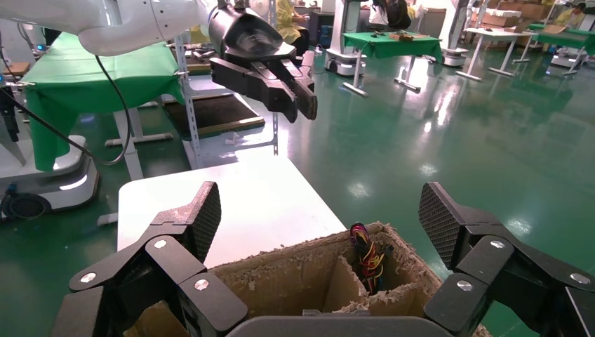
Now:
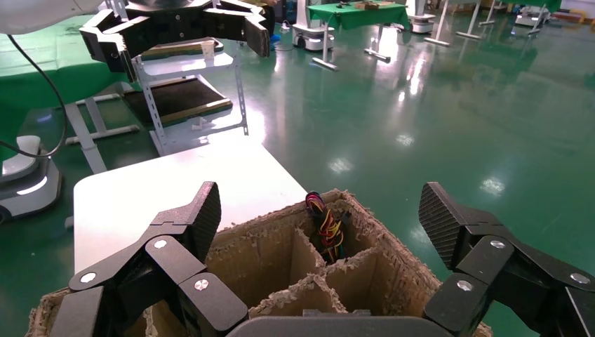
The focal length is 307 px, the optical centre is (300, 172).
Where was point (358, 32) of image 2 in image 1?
[390, 61]
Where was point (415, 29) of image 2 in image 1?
[446, 61]
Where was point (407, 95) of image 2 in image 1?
[433, 126]
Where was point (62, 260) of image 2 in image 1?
[88, 255]
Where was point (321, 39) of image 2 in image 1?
[352, 65]
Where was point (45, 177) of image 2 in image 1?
[86, 176]
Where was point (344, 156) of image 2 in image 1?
[367, 182]
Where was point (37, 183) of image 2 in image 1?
[78, 180]
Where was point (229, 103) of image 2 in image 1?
[262, 121]
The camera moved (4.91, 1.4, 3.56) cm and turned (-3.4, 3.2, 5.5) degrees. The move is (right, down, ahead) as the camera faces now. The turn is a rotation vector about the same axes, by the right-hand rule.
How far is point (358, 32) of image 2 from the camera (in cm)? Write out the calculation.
Same point in image 1: (390, 61)
Lens distortion: small
With the camera's turn undone = (390, 61) rotated by (3.4, -3.2, -5.5) degrees = (362, 34)
Parallax in x = 362 - 358 = 4 px, too small to triangulate
Estimated depth ≈ 532.1 cm
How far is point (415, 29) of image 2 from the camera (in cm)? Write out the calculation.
Same point in image 1: (446, 61)
Lens distortion: small
With the camera's turn undone = (446, 61) rotated by (3.4, -3.2, -5.5) degrees = (417, 30)
Parallax in x = 417 - 415 = 2 px, too small to triangulate
Estimated depth ≈ 565.7 cm
